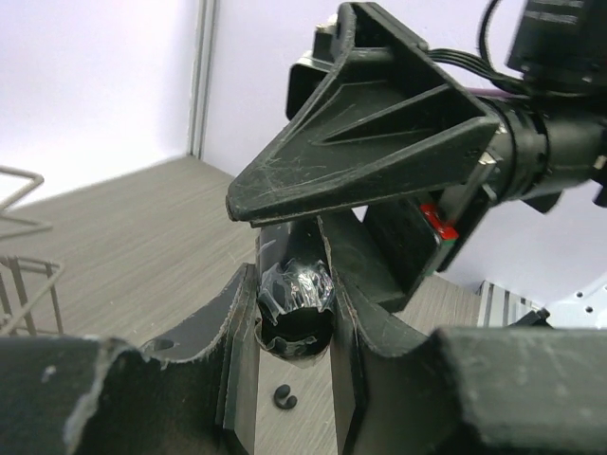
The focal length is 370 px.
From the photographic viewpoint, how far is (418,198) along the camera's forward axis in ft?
0.52

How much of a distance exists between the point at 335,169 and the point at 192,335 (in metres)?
0.06

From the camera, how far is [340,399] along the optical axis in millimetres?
90

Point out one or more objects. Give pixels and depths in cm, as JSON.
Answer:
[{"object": "charging case", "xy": [296, 307], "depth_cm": 10.5}]

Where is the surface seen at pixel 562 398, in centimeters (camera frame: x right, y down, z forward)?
(2.2, 1.4, 3.1)

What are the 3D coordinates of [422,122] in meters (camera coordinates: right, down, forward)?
(0.040, -0.036, 0.127)

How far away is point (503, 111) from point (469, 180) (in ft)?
0.21

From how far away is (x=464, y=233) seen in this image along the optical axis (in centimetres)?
15.1

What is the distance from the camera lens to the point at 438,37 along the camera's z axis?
599 millimetres

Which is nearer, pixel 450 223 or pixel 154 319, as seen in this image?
pixel 450 223

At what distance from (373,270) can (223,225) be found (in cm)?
53.6

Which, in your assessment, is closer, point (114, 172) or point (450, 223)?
point (450, 223)

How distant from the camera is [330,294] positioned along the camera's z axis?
4.44 inches

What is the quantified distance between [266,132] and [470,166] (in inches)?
29.55

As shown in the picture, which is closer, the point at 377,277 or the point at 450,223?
the point at 450,223

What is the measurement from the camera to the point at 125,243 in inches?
22.65

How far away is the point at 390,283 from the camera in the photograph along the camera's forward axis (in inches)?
6.85

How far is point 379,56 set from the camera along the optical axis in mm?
145
